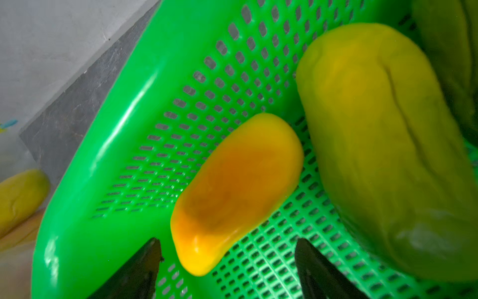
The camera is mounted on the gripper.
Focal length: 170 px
To line up with the basket located at 103,155, the gripper must shift left.
To face the mango located at 233,188 head-on, the hand should translate zero centimetres right and three centimetres up.
The z-distance from the camera to the mango located at 233,188 is nine centimetres.
